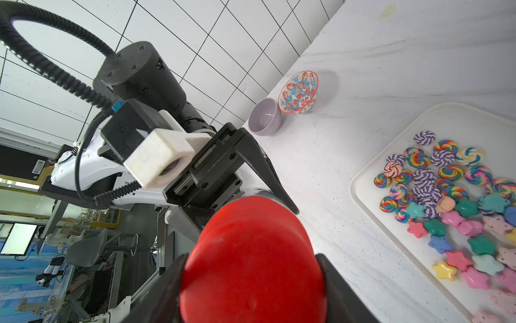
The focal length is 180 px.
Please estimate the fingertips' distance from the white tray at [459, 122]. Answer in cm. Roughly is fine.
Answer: around 41 centimetres
